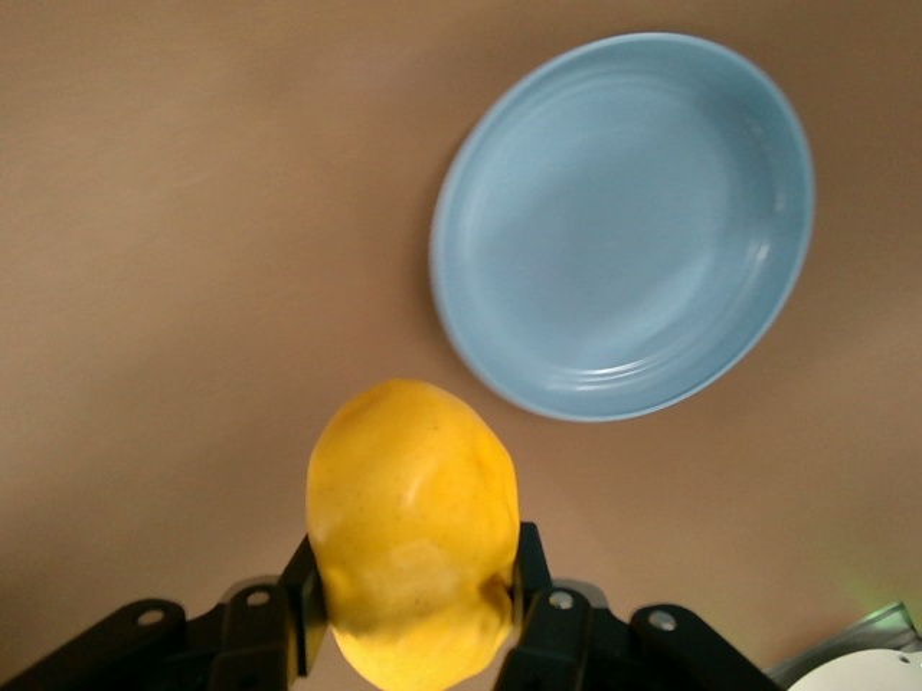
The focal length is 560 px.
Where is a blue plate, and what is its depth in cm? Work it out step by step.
Location: (623, 222)
Endpoints: (476, 373), (770, 79)
Apparent span = sqrt((770 - 476)**2 + (373 - 79)**2) = 416 px
Real span ~ 19.8 cm
Distance = focal length * real span / apparent span = 560 * 19.8 / 416 = 26.7 cm
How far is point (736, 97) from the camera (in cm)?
26.4
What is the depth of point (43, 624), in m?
0.36
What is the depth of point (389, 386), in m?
0.14
